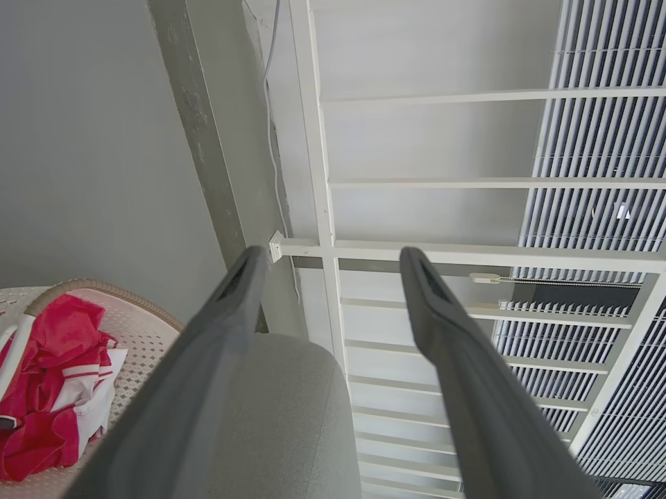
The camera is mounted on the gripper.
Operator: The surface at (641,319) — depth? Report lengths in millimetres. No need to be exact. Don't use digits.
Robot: eight hundred seventy-three millimetres
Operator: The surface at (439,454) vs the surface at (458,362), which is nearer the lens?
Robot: the surface at (458,362)
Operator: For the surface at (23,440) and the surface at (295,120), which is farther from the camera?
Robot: the surface at (295,120)
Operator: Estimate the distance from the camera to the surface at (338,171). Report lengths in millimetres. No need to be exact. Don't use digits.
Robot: one thousand eighty-two millimetres
